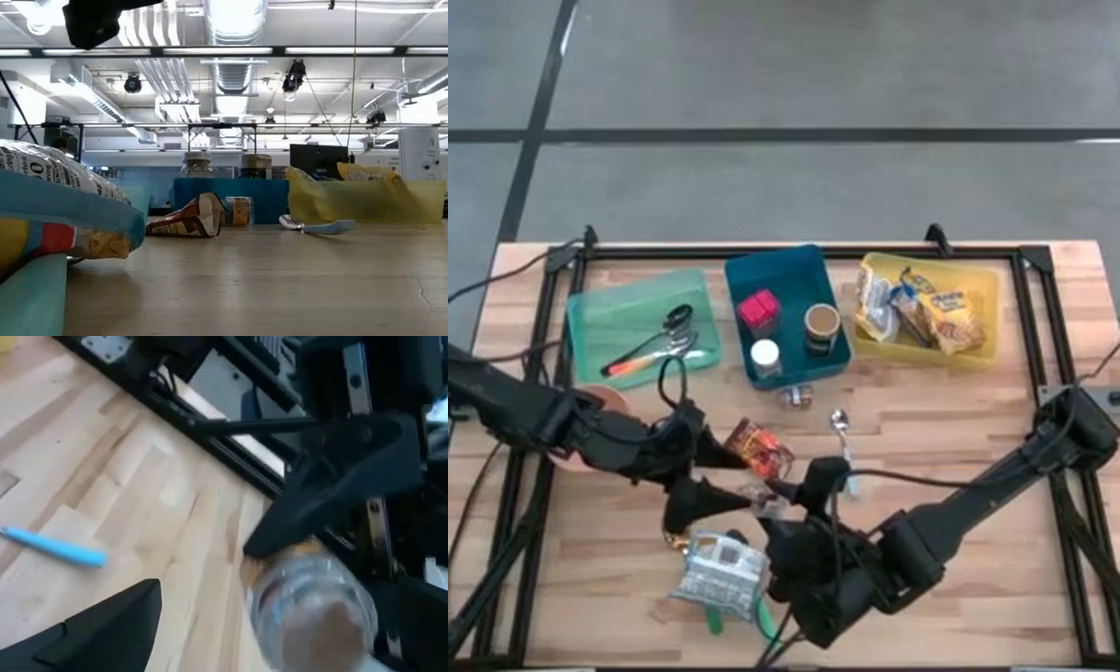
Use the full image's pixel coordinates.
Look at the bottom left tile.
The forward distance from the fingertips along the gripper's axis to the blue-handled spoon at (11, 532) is 19 cm.
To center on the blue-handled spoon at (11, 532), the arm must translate left.
